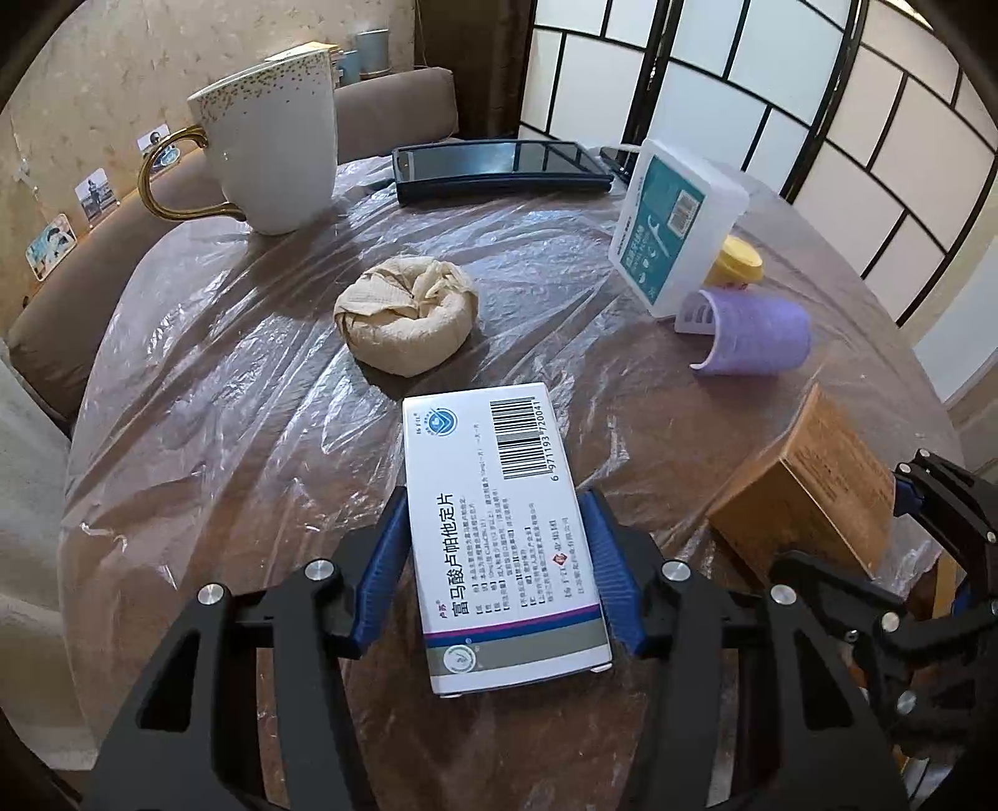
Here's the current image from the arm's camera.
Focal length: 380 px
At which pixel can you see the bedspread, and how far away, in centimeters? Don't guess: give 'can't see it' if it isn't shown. can't see it
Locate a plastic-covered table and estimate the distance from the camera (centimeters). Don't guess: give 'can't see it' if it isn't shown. (x=250, y=406), 13.7 centimeters
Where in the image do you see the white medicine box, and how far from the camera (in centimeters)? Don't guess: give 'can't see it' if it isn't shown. (x=499, y=531), 10.2 centimeters
